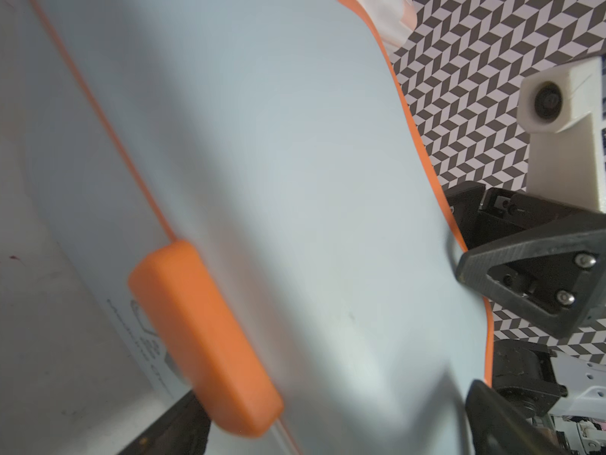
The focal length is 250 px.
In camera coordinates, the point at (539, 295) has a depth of 5.2 in.
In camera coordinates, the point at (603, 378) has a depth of 10.1 in.
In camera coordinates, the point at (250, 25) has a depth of 2.8 in.
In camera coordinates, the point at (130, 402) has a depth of 5.7 in.
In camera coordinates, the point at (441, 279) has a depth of 4.4 in.
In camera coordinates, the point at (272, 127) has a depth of 2.6 in.
